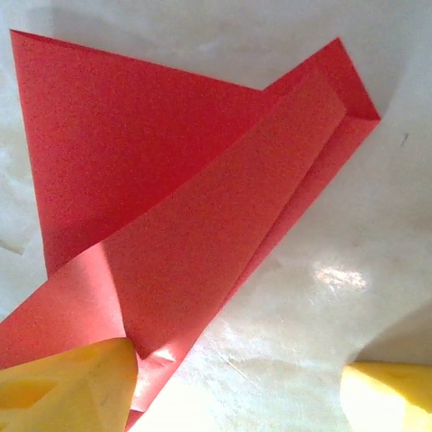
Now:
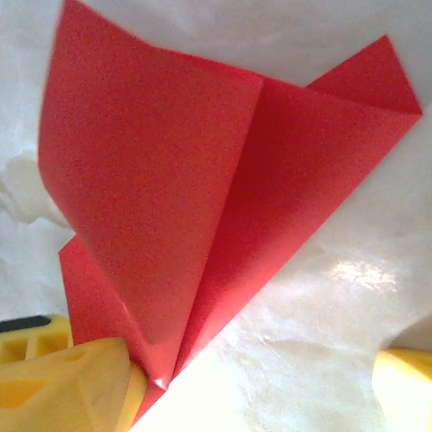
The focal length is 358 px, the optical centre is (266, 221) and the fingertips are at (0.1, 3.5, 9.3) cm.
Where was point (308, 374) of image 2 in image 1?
[276, 393]
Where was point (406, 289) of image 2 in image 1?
[367, 300]
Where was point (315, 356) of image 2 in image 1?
[282, 374]
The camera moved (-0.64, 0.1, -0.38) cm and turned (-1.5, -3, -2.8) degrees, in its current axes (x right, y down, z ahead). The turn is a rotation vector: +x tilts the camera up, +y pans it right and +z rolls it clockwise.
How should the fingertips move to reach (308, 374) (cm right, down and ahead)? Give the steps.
In image 1: (276, 393)
Lens distortion: small
With the camera's turn undone = (276, 393) rotated by (1.5, 3, 2.8) degrees = (286, 383)
Shift in x = 286 - 308 = -22 px
Pixels from centre = 286 - 266 = 20 px
Depth = (focal length * move right - pixels from centre * move ahead) / shift = (358 * (-0.64) - 20 * (-0.38)) / (-22) = (-229.12 - (-7.6)) / (-22) = -221.52 / (-22) = 10.1 cm
Right of the camera = (x - centre x) * depth / focal length = (308 - 266) * 10.1 / 358 = 1.2 cm
Down from the camera = (y - centre y) * depth / focal length = (374 - 221) * 10.1 / 358 = 4.3 cm
Offset = (right, down, depth) - fingertips = (1.2, 4.3, 10.1) - (0.1, 3.5, 9.3) = (1.1, 0.8, 0.8) cm
Between the fingers? maybe
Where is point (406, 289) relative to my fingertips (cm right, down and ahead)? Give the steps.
In image 1: (367, 300)
Lens distortion: small
With the camera's turn undone = (367, 300) rotated by (1.5, 3, 2.8) degrees = (383, 297)
Shift in x = 383 - 406 = -23 px
Pixels from centre = 383 - 266 = 117 px
Depth = (focal length * move right - pixels from centre * move ahead) / shift = (358 * (-0.64) - 117 * (-0.38)) / (-23) = (-229.12 - (-44.46)) / (-23) = -184.66 / (-23) = 8.0 cm
Right of the camera = (x - centre x) * depth / focal length = (406 - 266) * 8.0 / 358 = 3.1 cm
Down from the camera = (y - centre y) * depth / focal length = (289 - 221) * 8.0 / 358 = 1.5 cm
Offset = (right, down, depth) - fingertips = (3.1, 1.5, 8.0) - (0.1, 3.5, 9.3) = (3.0, -2.0, -1.3) cm
Between the fingers? no
